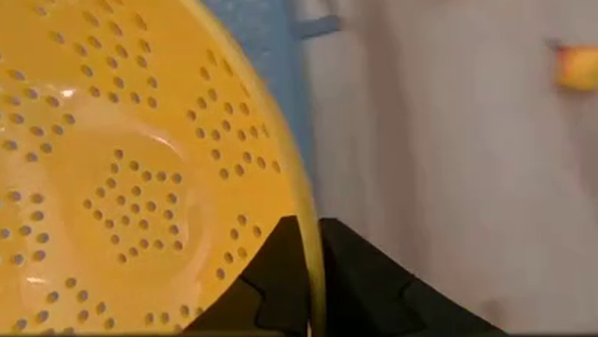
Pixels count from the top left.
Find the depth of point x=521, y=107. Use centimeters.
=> 36.7 cm
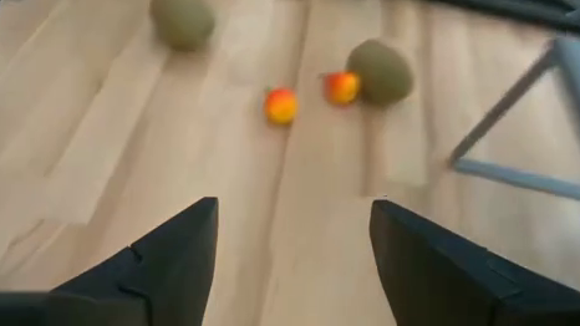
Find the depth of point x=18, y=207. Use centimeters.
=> 29.7 cm
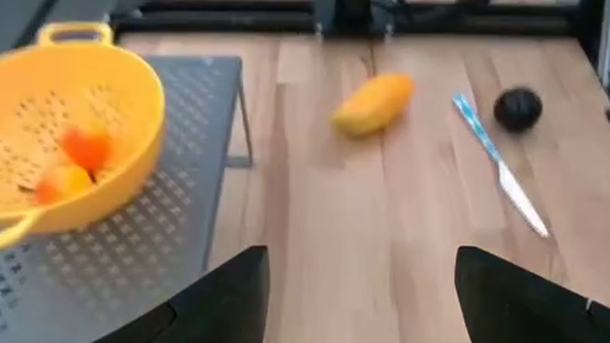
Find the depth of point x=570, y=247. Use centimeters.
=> 46.8 cm
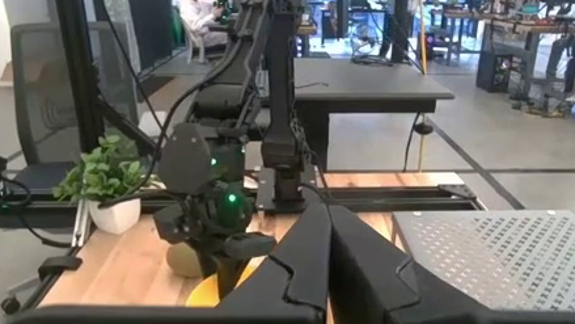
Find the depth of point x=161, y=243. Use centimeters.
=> 76.0 cm
